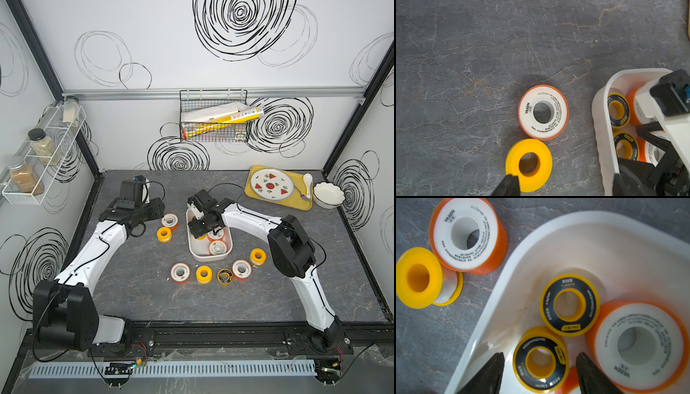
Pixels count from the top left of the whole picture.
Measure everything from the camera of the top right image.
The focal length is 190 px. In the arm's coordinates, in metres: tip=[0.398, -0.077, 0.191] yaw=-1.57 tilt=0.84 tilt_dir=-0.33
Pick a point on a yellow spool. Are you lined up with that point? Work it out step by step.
Yellow spool: at (544, 167)
Spot straight below the gripper: (523, 157)
Gap right in the image ~ 0.028 m
Gap up in the image ~ -0.012 m
Image right, in the arm's axes = (cos(yaw), sin(yaw)) = (cos(-1.57), sin(-1.57)) = (0.001, -1.000)
Image up, in the arm's axes = (-sin(yaw), cos(yaw)) = (1.000, 0.001)
Move = gap right * image right + gap up * image up = 0.028 * (0.001, -1.000) + (-0.012) * (1.000, 0.001) = (-0.012, -0.028) m
New position = tip + move = (0.398, -0.077) + (-0.012, -0.028) = (0.386, -0.105) m
Length of the move = sqrt((-0.012)**2 + (-0.028)**2) = 0.030 m
Lined up (within 0.02 m)? 0.030 >= 0.02, so no
